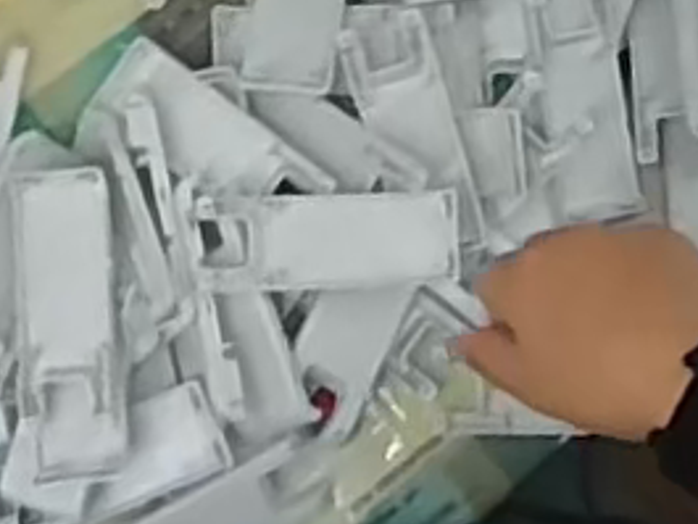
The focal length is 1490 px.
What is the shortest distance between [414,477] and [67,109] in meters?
0.222

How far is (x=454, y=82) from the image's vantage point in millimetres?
646

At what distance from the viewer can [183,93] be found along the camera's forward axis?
0.640 meters

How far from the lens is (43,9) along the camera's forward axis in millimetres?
669

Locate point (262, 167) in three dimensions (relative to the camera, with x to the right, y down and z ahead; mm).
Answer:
(-36, -40, 635)

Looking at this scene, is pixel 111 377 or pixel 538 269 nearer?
pixel 538 269

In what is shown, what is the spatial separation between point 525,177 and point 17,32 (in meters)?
0.232

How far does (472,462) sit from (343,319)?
87 mm

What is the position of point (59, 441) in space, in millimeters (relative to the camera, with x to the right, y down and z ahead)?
(-117, 73, 621)

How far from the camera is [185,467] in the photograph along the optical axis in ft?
2.078

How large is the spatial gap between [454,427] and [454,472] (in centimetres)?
2.0

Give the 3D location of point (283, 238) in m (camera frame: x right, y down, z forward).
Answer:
(-0.026, -0.010, 0.615)

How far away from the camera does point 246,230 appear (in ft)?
2.017

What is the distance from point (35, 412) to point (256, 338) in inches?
3.71

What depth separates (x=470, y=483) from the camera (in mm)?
654

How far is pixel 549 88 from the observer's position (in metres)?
0.647

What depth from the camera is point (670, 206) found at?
0.665 meters

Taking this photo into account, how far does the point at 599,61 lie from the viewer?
0.650 metres

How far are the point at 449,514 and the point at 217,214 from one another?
167mm
